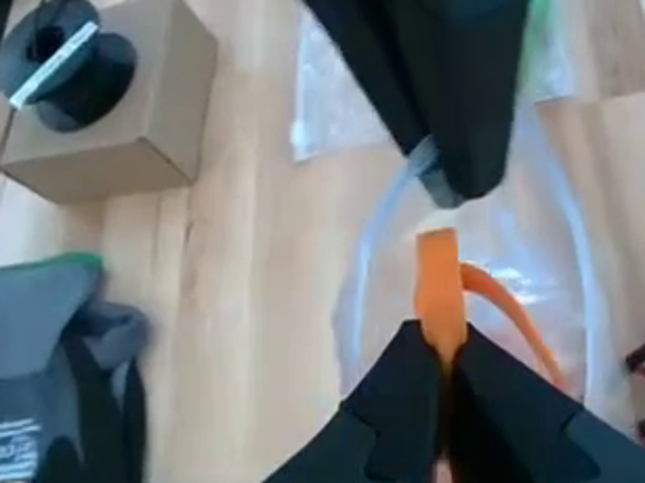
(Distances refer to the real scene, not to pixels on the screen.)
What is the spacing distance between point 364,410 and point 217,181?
0.338 metres

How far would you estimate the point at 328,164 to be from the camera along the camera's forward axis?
14.74 inches

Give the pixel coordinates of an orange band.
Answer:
(435, 278)

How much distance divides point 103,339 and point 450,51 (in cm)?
30.0

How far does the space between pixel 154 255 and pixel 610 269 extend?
24.6cm

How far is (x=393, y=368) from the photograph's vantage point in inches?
3.33

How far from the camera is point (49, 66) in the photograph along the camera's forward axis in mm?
366

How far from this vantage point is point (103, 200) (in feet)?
1.413

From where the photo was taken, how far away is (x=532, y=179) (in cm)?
32.2

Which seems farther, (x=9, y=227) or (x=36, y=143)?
(x=9, y=227)

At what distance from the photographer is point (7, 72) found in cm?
37.9

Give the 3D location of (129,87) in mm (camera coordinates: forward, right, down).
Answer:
(387, -106, -86)

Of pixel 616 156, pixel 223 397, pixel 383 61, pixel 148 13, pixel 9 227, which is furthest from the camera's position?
pixel 9 227

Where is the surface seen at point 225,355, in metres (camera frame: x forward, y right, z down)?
(0.351, -0.048, 0.058)

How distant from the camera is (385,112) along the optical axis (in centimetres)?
12.7

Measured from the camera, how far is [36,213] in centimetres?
45.0

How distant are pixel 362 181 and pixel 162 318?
13.1cm

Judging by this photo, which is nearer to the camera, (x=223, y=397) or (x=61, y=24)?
(x=223, y=397)
